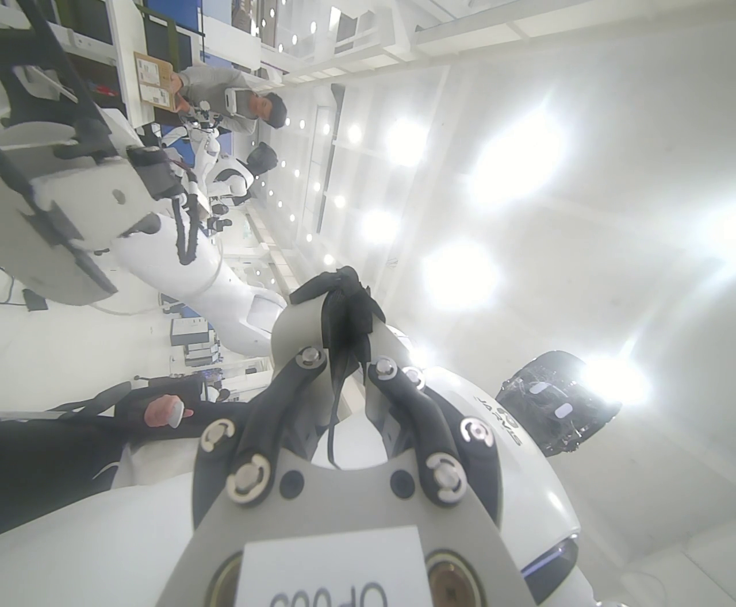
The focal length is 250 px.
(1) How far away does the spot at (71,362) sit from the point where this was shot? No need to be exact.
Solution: approx. 6 feet
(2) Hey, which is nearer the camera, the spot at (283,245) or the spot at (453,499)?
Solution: the spot at (453,499)
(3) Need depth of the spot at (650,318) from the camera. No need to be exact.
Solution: approx. 9 feet
